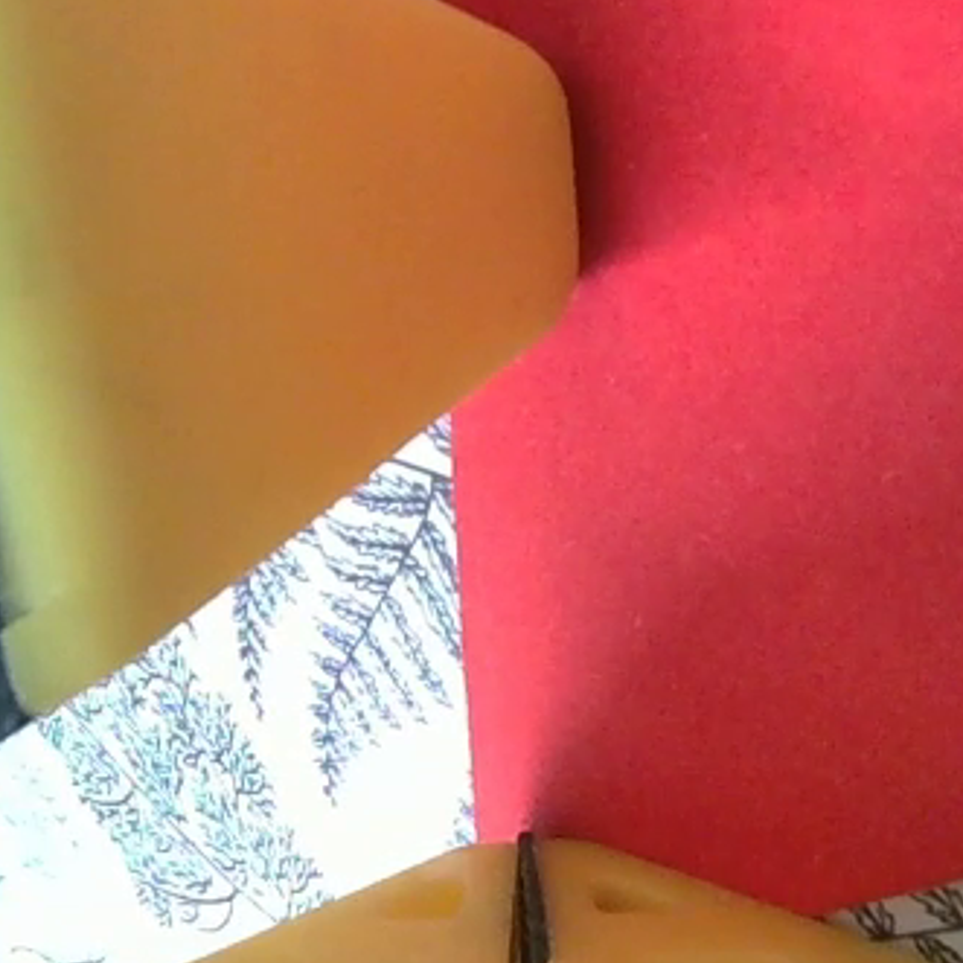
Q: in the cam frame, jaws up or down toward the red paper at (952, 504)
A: Up.
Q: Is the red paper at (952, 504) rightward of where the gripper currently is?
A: Yes.
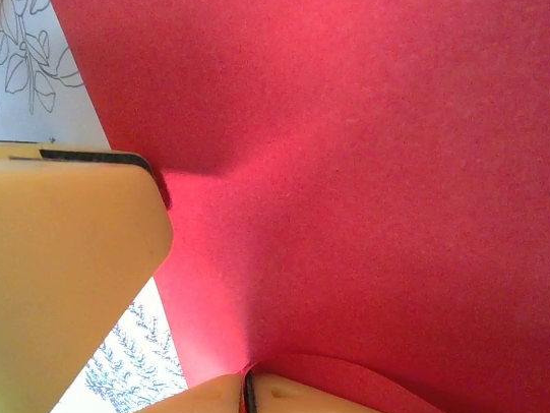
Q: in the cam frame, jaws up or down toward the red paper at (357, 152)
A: Up.
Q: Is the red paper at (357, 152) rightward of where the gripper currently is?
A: Yes.
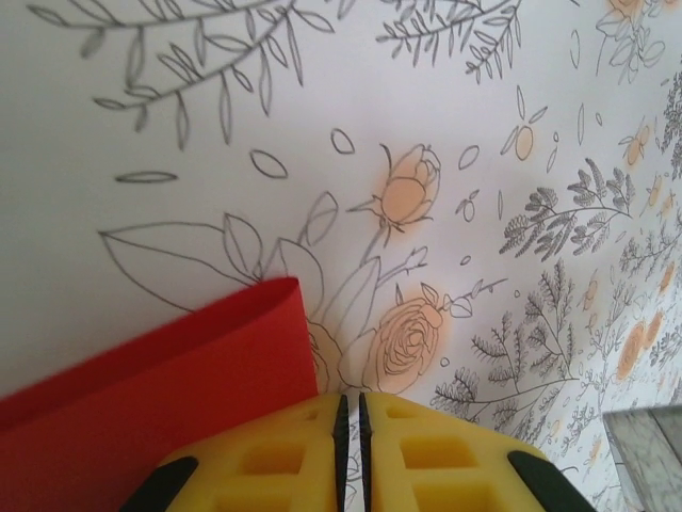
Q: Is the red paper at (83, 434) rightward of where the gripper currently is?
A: No.
